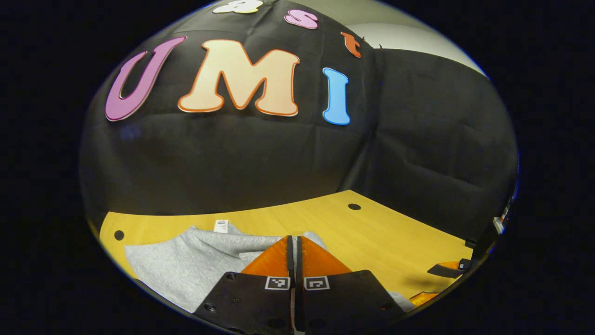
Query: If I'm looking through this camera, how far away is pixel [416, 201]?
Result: about 572 millimetres
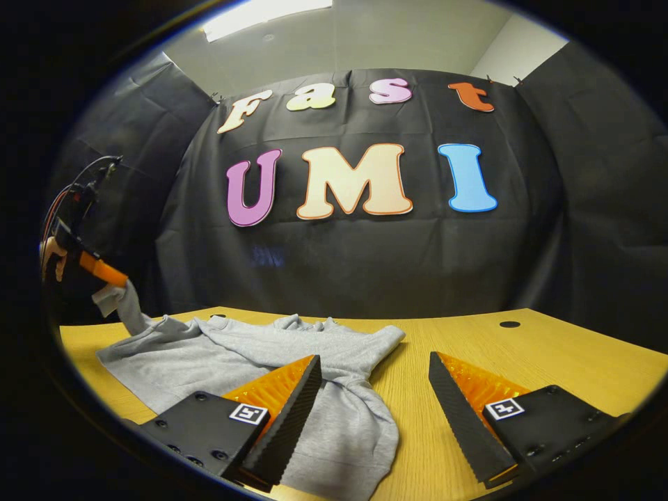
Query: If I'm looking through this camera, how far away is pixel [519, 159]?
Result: about 527 millimetres
